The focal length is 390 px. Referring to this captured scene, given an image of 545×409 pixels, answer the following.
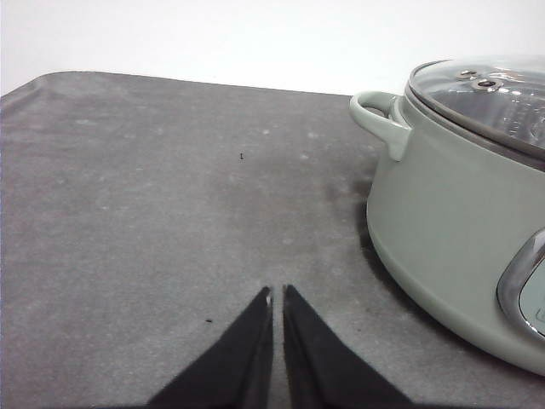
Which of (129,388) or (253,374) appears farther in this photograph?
(129,388)

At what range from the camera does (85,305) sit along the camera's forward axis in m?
0.26

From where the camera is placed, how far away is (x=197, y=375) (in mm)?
81

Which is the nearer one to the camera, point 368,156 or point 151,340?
point 151,340

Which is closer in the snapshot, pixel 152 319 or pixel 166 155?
pixel 152 319

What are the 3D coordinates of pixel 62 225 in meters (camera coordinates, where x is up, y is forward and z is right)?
(-0.018, 0.325, -0.185)

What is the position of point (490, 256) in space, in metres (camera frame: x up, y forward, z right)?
(-0.028, 0.212, 0.113)

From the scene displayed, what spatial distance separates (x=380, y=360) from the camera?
0.801 ft

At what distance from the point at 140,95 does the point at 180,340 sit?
1.591ft

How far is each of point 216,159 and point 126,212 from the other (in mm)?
136

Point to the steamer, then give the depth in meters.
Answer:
(460,221), 0.222 meters

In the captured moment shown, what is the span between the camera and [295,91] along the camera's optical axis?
72.4 cm

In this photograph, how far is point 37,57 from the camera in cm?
67.7

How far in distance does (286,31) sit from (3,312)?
1.925 feet

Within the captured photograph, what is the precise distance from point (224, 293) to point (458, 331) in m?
0.16

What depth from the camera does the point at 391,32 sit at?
2.205 feet

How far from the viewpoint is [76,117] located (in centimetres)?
51.7

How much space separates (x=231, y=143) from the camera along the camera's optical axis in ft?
1.63
